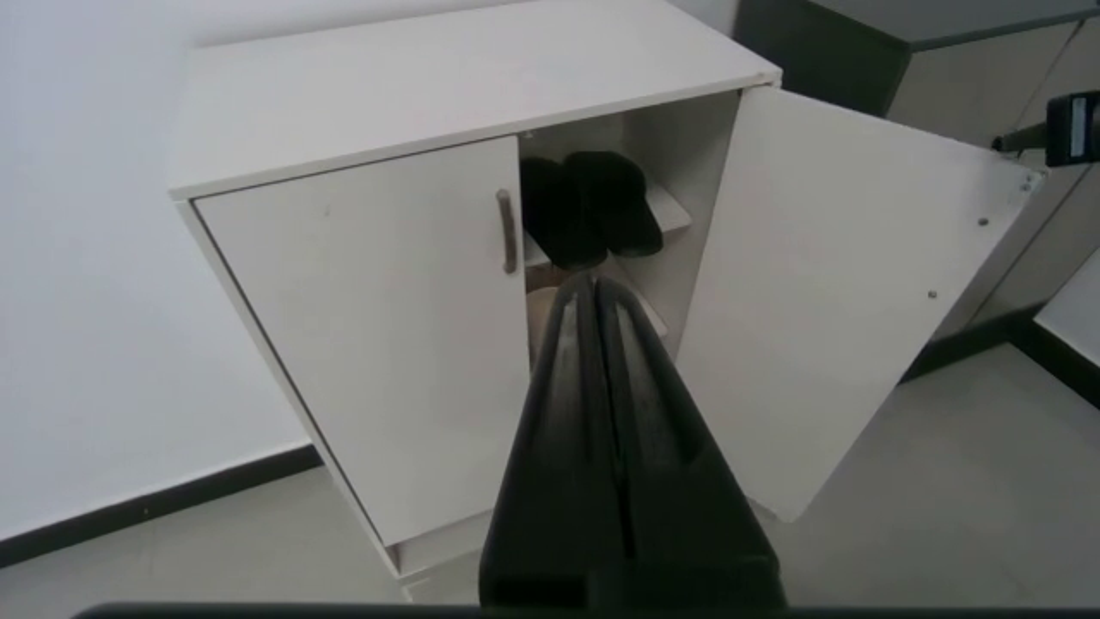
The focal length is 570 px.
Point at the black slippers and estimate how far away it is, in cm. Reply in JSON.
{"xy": [593, 198], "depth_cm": 69.8}
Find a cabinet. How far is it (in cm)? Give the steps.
Pixel: (466, 78)
Endpoints: (244, 324), (1025, 201)
Span in the image = √((1025 - 244)² + (324 - 201)²) = 791 px
True span ≈ 64.7 cm
Distance from the camera = focal length × true span / span in the image = 570 × 64.7 / 791 = 46.6 cm
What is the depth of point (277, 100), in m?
0.46
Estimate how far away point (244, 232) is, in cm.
41.5
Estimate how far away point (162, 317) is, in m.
0.76
